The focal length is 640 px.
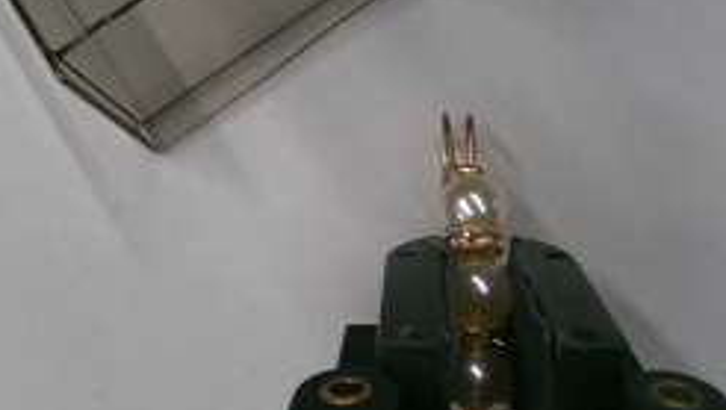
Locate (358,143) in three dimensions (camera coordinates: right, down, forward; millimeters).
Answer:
(-1, -12, 124)

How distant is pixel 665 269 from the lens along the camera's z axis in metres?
0.110

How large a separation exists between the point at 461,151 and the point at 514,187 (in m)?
0.012

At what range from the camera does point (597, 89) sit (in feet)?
0.399

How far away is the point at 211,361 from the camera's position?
0.114 m

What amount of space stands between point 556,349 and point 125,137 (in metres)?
0.096

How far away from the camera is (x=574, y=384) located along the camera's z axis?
65 millimetres

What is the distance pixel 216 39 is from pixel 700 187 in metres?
0.092

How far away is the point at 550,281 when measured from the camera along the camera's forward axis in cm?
7.9

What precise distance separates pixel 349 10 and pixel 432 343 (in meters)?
0.083

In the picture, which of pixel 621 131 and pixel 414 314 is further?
pixel 621 131

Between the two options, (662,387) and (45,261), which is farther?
(45,261)

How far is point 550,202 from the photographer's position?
0.381 feet

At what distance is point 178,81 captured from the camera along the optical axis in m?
0.124

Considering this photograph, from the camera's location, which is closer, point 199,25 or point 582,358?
point 582,358

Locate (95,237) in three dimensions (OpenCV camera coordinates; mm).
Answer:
(-50, 6, 123)

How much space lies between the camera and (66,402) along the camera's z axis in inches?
4.51
